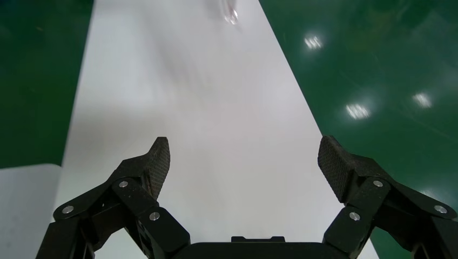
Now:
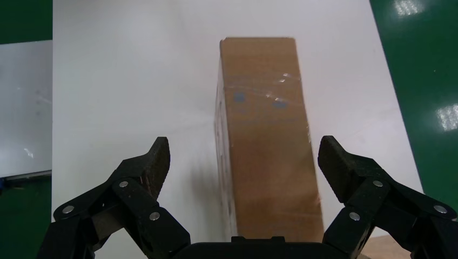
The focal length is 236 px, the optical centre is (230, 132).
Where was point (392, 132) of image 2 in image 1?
out of view
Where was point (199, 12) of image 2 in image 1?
[190, 163]
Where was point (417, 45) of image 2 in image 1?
[372, 157]
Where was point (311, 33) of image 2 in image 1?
[284, 178]
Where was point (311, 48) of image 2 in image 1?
[286, 191]
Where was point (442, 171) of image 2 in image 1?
out of view
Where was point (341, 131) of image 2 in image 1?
out of view
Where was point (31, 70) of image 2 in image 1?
[12, 198]
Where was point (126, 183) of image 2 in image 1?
on the gripper
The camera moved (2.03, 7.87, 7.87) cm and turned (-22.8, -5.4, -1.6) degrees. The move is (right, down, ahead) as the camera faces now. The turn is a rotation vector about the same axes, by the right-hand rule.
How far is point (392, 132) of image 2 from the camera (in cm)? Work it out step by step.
In image 1: out of view, so can't triangulate
Depth by eye: about 40.1 cm
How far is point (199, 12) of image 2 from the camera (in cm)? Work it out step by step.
In image 1: (190, 163)
Lens distortion: small
With the camera's turn undone = (190, 163) rotated by (22.8, 5.4, 1.6) degrees = (213, 67)
Parallax in y = 67 - 12 = 55 px
Pixels from centre = 67 - 132 = -65 px
Depth = (focal length * move down - pixels from centre * move ahead) / parallax = (236 * 7.87 - (-65) * 7.87) / 55 = (1857.32 - (-511.55)) / 55 = 2368.87 / 55 = 43.1 cm
